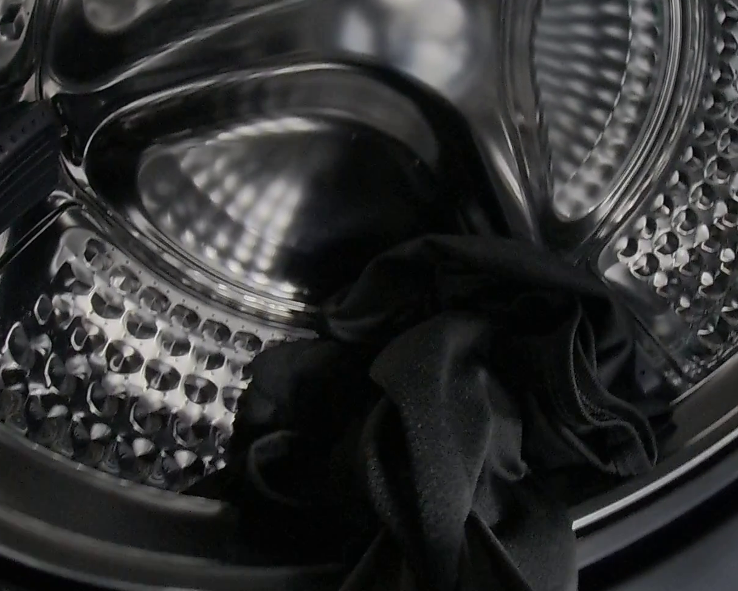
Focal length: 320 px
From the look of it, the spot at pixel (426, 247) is 13 cm from the camera.
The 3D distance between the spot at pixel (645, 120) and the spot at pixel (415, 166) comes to 24 cm.
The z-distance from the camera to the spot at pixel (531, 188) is 23 cm.
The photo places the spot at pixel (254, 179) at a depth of 23 cm.
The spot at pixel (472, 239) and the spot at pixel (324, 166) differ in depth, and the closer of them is the spot at pixel (472, 239).
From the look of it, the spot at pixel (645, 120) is 22 cm from the camera.
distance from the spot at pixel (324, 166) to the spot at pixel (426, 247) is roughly 12 cm
